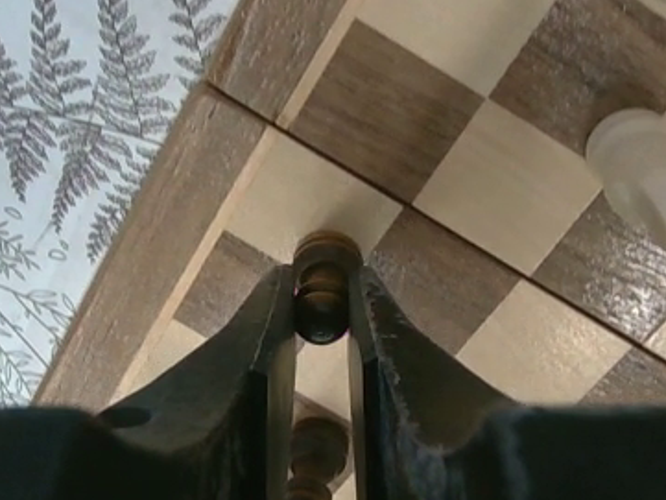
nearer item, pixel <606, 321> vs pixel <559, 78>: pixel <559, 78>
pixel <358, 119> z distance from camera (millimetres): 149
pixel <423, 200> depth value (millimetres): 155
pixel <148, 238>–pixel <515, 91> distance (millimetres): 89
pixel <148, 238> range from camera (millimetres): 169
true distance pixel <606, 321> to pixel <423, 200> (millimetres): 50
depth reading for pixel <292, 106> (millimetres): 149
